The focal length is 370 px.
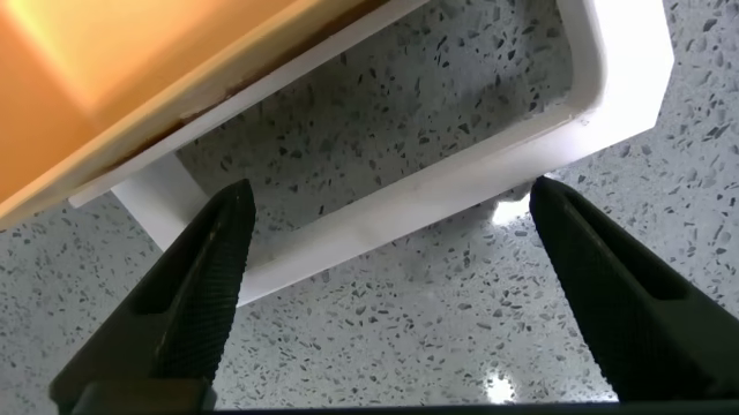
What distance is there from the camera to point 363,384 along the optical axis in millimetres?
176

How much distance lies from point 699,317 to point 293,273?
0.322 feet

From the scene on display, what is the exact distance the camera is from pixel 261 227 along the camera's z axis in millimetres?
149

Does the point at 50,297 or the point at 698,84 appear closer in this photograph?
the point at 698,84

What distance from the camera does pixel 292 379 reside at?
7.01 inches

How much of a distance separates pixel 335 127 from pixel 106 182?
0.070 meters

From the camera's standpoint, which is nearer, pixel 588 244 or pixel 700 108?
pixel 588 244

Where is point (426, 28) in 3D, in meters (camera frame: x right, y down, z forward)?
(0.020, -0.056, 0.117)

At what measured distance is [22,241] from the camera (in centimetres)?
16.1

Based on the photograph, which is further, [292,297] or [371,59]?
[292,297]

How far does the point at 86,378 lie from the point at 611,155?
0.153 m

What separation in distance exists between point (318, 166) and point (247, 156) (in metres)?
0.027

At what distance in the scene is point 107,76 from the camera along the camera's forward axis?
0.130m

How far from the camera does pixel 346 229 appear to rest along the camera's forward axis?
0.112 meters

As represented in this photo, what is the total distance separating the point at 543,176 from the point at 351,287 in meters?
0.085

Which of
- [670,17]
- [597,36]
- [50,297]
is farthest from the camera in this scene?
[50,297]

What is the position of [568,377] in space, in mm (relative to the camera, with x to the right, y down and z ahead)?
(91, 76, 164)

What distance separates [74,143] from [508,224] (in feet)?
0.503

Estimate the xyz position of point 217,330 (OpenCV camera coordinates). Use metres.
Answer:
(-0.036, 0.031, 0.091)

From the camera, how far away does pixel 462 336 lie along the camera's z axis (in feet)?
0.526

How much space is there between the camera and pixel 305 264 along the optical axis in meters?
0.116

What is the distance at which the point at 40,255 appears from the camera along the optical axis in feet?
0.535

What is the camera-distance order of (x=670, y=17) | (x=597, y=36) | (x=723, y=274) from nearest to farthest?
1. (x=597, y=36)
2. (x=670, y=17)
3. (x=723, y=274)
